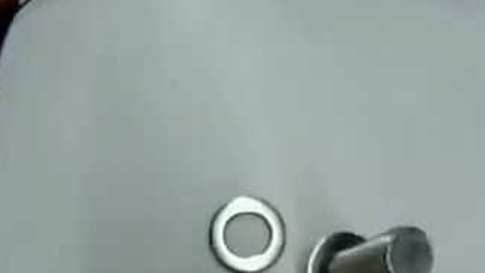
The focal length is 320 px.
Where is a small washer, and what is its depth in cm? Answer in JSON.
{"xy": [242, 205], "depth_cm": 15.0}
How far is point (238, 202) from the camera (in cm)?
15.1
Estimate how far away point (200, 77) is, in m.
0.185
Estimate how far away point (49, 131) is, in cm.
17.8
